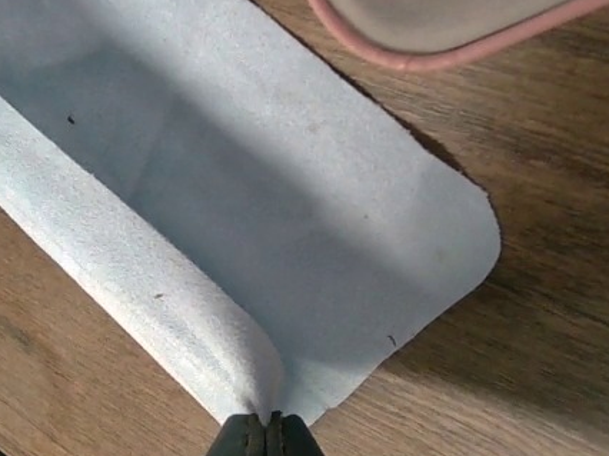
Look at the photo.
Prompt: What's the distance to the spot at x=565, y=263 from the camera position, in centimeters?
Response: ~8.2 cm.

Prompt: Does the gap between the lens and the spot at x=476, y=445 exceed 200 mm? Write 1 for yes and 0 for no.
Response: 0

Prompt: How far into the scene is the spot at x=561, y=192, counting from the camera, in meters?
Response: ~0.079 m.

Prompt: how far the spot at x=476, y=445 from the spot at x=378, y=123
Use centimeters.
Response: ~6.1 cm.

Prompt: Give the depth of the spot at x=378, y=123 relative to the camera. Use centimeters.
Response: ~8.6 cm.

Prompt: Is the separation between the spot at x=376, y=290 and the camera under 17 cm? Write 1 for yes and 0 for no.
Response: 1

